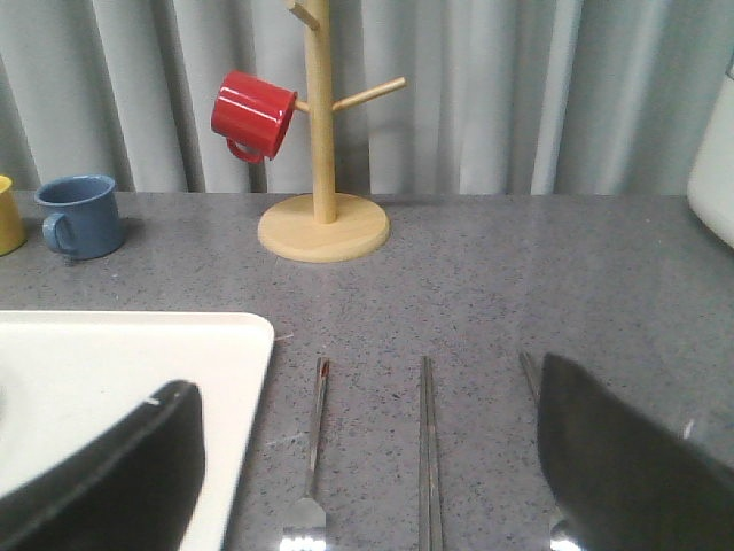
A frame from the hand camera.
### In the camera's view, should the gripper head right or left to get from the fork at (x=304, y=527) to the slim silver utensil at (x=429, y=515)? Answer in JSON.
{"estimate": "right"}

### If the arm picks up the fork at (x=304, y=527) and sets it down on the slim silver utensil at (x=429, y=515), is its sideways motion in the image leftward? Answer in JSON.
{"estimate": "no"}

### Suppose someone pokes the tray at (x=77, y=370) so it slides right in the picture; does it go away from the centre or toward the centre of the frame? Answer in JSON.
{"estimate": "toward the centre"}

